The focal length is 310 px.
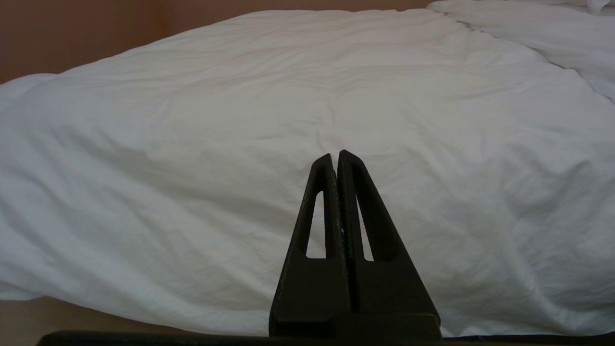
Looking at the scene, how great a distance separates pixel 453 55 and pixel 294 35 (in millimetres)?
527

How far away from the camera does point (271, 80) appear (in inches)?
22.85

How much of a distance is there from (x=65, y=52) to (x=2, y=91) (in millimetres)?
1256

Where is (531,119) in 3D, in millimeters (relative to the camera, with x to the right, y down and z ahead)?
(328, -84, 462)

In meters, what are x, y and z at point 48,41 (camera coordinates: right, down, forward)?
(-1.274, -0.656, 1.517)

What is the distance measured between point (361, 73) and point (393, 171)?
25.2cm

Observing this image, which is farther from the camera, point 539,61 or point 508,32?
point 508,32

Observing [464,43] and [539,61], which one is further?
[464,43]

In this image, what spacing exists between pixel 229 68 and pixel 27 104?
379 mm

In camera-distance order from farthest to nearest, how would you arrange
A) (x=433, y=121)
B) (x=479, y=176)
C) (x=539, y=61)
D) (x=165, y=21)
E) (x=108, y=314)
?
(x=165, y=21), (x=539, y=61), (x=108, y=314), (x=433, y=121), (x=479, y=176)

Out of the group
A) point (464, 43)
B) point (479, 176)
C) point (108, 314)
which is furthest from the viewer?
point (464, 43)

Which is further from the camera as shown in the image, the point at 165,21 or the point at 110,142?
the point at 165,21

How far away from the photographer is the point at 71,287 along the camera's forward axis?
0.47 metres

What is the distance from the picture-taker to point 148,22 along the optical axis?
2.29 metres

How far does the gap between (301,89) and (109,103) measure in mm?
334

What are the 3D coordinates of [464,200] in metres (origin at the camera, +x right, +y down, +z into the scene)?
(0.209, 0.033, 0.422)

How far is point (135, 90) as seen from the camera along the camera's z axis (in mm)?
590

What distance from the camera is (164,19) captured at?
248.7 centimetres

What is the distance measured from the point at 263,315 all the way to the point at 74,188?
14.27 inches

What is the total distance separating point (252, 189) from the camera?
0.47 m

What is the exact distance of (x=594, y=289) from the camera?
428 millimetres

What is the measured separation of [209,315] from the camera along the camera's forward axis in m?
0.49

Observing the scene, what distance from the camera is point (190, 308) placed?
0.49 meters
